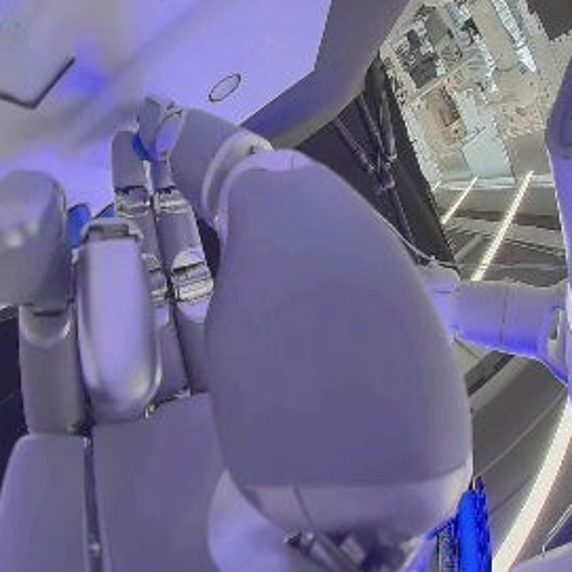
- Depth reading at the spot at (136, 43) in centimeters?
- 7.5 cm.
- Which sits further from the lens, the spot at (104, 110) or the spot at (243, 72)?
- The spot at (243, 72).
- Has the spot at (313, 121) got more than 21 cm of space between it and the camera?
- Yes.
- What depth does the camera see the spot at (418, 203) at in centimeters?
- 141.7 cm.
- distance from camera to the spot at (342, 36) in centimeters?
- 20.4 cm.
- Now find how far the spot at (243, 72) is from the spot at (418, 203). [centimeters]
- 148.5 cm.
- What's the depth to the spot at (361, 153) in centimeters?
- 65.8 cm.
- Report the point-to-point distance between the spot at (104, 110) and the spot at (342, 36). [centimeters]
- 20.5 cm.
